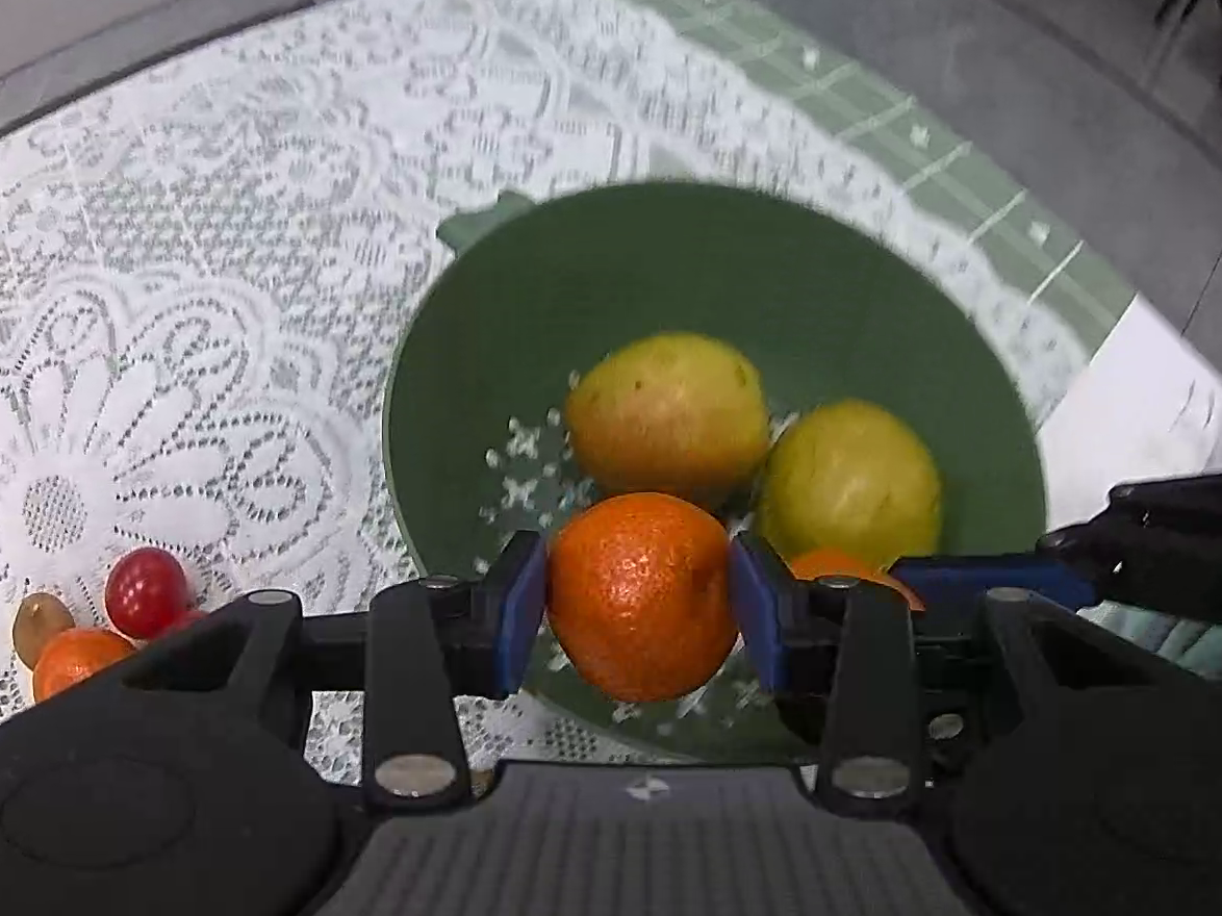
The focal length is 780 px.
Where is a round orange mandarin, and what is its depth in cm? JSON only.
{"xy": [643, 592], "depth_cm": 13.9}
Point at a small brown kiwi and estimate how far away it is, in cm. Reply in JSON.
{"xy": [42, 626], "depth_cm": 18.7}
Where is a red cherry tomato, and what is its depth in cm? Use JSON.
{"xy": [146, 589], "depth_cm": 20.3}
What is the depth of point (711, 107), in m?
0.444
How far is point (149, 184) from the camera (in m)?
0.339
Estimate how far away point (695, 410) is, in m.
0.241
